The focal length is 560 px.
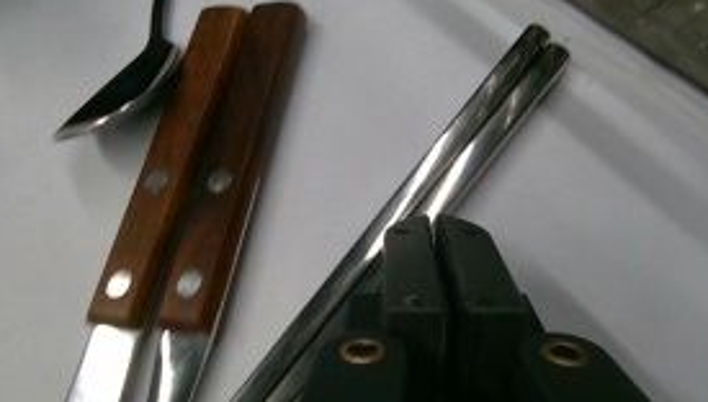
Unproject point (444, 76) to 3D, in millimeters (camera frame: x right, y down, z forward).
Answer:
(24, -34, 151)

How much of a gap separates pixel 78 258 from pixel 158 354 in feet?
0.138

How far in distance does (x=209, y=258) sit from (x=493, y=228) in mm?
65

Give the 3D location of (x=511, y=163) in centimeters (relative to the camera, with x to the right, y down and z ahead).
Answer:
(3.8, -0.9, 13.4)

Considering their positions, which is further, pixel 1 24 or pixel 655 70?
pixel 1 24

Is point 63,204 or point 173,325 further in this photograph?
point 63,204

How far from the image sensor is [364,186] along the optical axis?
141 mm

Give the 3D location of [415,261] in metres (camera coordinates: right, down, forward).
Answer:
(0.009, 0.009, 0.084)

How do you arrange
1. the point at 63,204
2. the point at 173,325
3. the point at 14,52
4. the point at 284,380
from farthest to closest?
the point at 14,52, the point at 63,204, the point at 173,325, the point at 284,380

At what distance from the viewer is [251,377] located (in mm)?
121

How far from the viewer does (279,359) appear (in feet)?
0.380

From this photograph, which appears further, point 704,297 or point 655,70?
point 655,70

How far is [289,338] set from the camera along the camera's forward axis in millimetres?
114

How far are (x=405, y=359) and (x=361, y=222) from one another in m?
0.073

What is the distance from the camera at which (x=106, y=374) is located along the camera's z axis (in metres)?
0.126

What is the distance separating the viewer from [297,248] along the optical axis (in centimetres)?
13.7

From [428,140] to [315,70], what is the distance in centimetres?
4.2

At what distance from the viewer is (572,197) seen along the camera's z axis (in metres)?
0.127

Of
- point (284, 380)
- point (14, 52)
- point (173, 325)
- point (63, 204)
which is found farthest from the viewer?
point (14, 52)

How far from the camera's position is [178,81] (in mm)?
158

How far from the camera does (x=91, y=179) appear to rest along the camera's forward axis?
6.43 inches

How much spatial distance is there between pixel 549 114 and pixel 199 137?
3.51 inches

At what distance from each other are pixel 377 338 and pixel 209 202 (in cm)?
8.0
